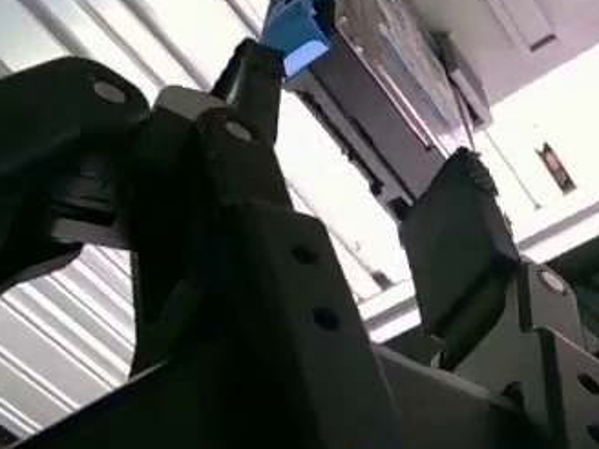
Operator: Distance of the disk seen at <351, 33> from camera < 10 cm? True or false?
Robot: false
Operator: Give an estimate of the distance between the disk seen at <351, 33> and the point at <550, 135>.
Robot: It's about 22.1 cm.
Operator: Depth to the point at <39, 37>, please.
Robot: Close to 35.4 cm.
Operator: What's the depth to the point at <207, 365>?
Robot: I'd estimate 7.9 cm.
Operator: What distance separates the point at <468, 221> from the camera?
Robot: 13.4 cm from the camera.
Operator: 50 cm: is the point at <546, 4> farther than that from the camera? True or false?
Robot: false
